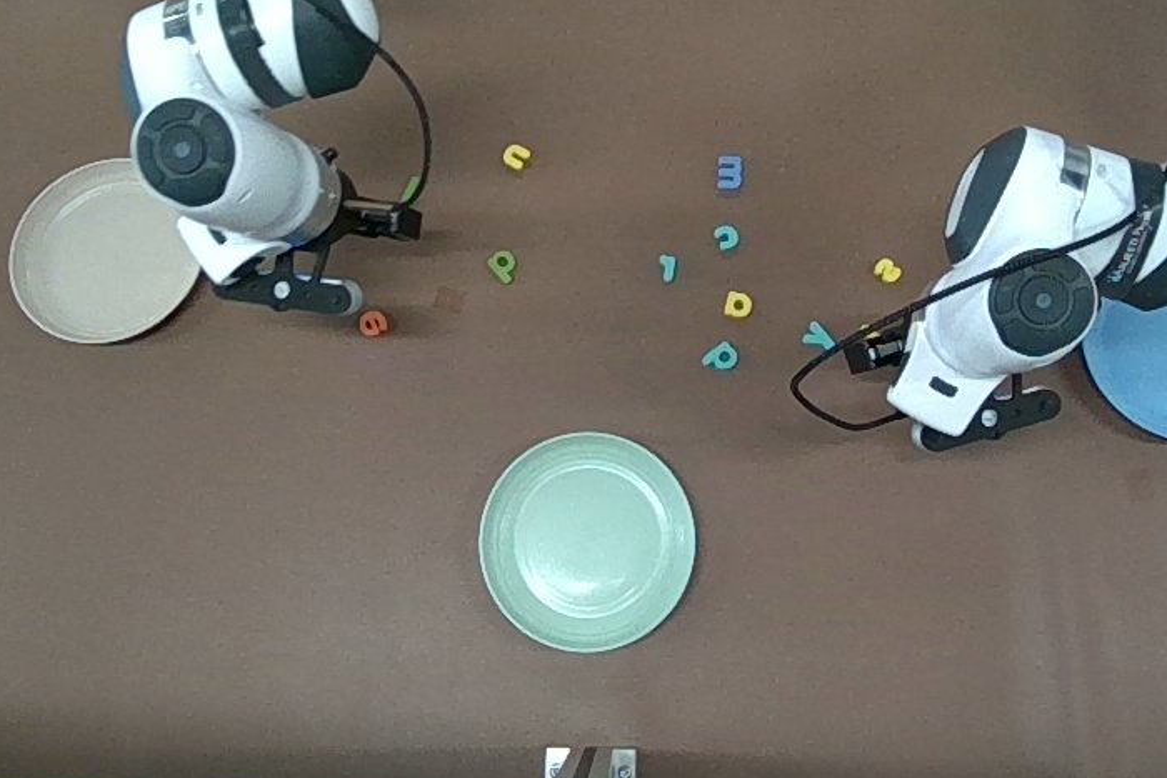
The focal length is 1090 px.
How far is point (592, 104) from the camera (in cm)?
118.9
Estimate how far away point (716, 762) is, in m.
0.97
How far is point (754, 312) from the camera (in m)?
1.11
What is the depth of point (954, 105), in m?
1.18
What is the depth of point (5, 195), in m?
1.15
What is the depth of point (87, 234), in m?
1.13
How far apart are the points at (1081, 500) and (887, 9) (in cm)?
56.1
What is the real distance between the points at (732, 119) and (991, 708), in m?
0.63
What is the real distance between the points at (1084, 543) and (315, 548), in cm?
72.3
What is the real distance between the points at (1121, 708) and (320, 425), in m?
0.79
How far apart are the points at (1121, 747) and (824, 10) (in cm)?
78.9
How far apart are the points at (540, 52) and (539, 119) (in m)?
0.08
